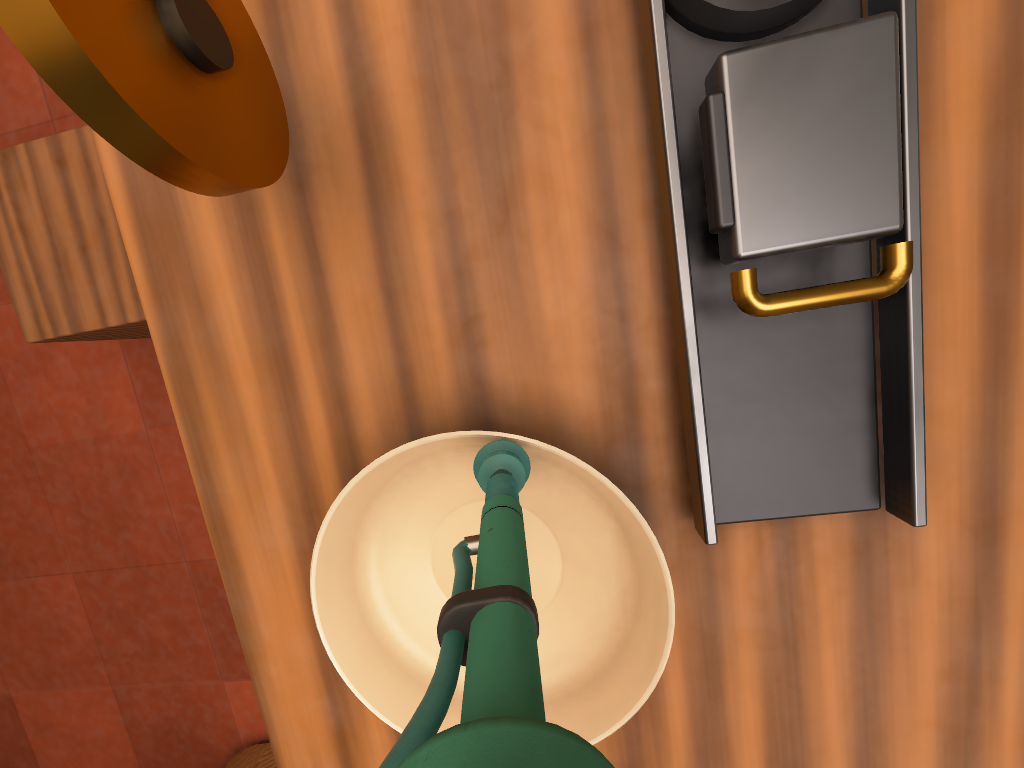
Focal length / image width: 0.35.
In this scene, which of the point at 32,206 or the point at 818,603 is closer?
the point at 818,603

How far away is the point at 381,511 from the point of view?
0.281 metres

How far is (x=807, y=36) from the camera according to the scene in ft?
0.607

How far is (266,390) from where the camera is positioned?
299mm

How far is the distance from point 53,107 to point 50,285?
77.9 cm

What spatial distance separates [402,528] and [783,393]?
0.275m

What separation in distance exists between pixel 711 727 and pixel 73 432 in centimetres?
203.0

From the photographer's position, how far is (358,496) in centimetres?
25.5

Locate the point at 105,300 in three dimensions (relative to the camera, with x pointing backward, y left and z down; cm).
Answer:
(-90.2, 93.0, -19.1)

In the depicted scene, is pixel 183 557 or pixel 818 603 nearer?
pixel 818 603

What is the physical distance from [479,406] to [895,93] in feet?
0.892

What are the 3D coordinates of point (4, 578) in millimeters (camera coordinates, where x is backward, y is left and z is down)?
(-1539, 1982, 760)

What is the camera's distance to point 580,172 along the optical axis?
25.1cm

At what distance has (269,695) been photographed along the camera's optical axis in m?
0.345

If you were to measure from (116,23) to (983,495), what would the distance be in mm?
498

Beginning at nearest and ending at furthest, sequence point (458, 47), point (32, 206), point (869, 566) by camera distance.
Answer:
point (458, 47), point (869, 566), point (32, 206)

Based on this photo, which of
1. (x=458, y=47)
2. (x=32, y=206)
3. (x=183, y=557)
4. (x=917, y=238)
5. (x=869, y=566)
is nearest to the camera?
(x=917, y=238)

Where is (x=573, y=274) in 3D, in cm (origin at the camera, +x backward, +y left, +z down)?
(-26.1, -4.1, -7.3)

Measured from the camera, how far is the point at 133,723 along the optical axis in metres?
1.584

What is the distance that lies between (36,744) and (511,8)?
9.912 ft

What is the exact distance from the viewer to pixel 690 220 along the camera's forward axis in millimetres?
241

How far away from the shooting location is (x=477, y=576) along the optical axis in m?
0.123

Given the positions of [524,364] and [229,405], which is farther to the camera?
[229,405]
